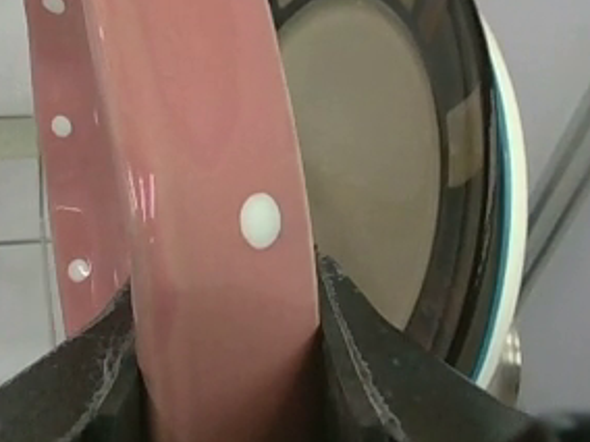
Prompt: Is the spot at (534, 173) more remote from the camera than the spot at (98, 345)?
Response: yes

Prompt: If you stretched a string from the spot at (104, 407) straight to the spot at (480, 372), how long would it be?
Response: 17.0cm

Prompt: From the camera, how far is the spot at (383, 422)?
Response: 7.5cm

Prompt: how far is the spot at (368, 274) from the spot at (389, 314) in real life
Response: 1.9cm

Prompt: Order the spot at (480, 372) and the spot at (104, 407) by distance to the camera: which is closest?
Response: the spot at (104, 407)

